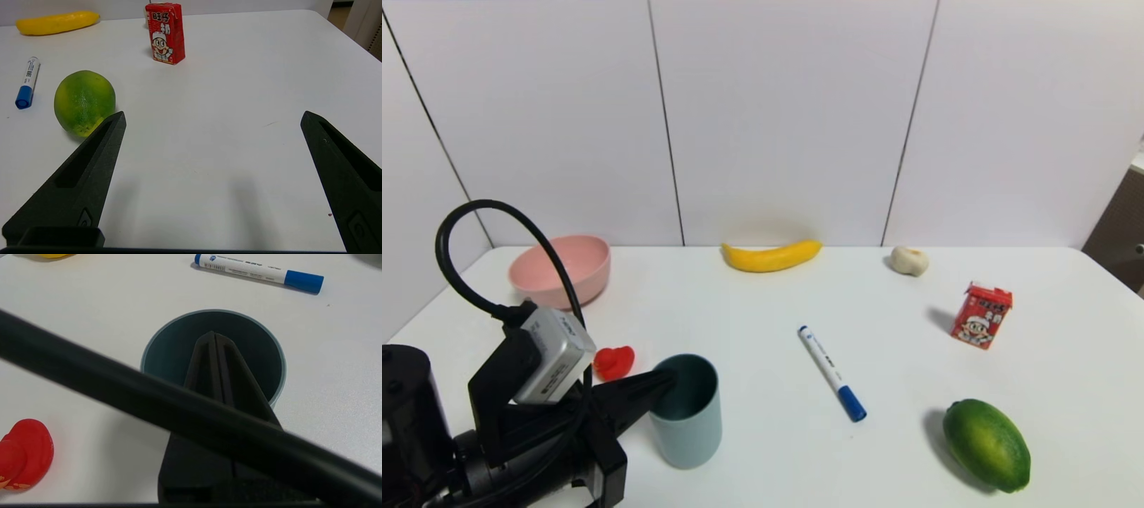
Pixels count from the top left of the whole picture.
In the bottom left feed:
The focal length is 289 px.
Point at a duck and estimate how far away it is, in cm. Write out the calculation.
Location: (17, 455)
Edges: (1, 439), (39, 480)
Apparent span = sqrt((39 - 1)^2 + (480 - 439)^2) = 56 px
Actual span: about 4.1 cm
Distance from the camera = focal length * actual span / apparent span = 289 * 4.1 / 56 = 21.2 cm
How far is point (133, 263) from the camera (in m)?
0.36
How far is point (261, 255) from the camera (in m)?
0.35
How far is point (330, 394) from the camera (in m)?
0.24
